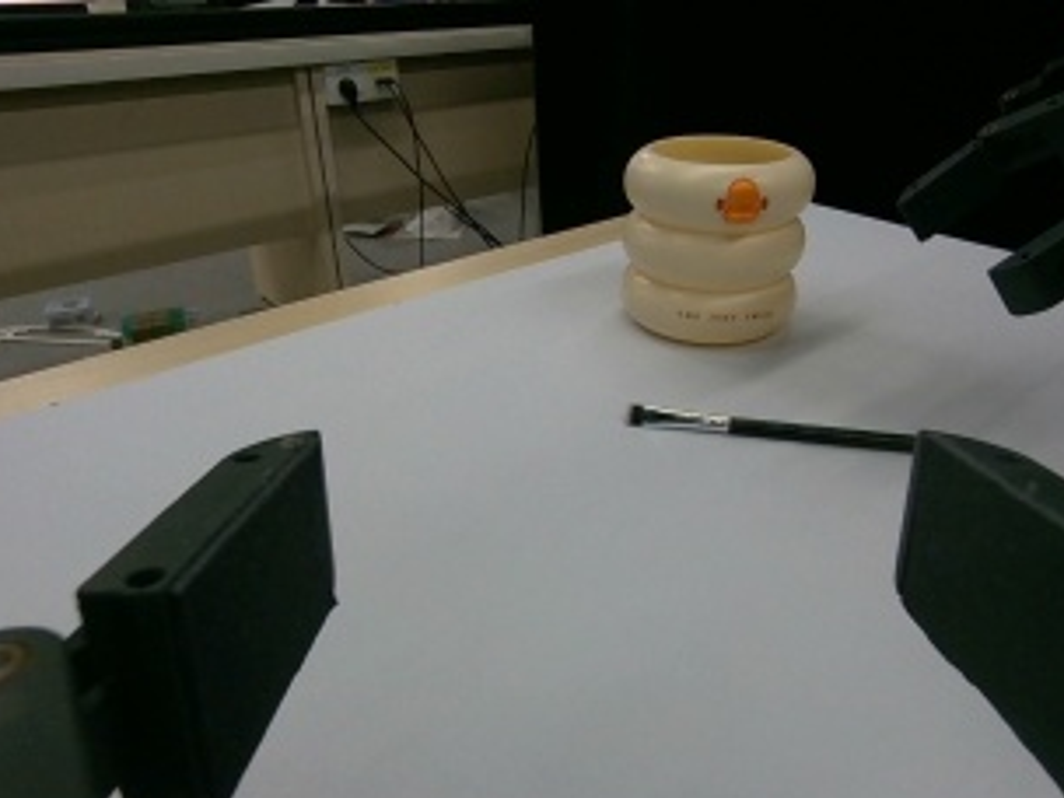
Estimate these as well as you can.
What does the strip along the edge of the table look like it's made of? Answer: It looks like it is made of light-coloured wood.
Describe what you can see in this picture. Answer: A cream container with three rounded tiers and a thin black-handled brush are on a white tabletop between dark gripper jaws, with a desk, a power outlet and cables in the background.
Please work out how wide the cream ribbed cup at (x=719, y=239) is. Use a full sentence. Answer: The cream ribbed cup at (x=719, y=239) is approximately 97 mm in width.
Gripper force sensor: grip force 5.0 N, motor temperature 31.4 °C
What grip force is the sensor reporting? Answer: 5.0 N
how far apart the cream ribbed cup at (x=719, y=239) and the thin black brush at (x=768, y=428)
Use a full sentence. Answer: As the crow flies, the cream ribbed cup at (x=719, y=239) to the thin black brush at (x=768, y=428) is 108 mm.
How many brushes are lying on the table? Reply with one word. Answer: One
